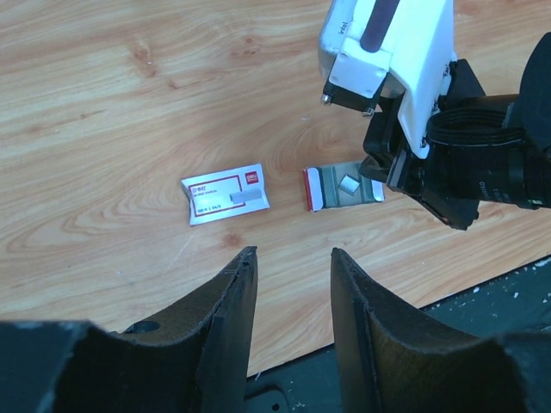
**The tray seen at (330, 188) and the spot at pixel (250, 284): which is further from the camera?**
tray seen at (330, 188)

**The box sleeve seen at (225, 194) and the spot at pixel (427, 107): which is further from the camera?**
box sleeve seen at (225, 194)

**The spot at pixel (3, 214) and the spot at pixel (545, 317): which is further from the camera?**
spot at pixel (545, 317)

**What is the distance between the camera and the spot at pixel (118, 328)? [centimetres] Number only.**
30.8

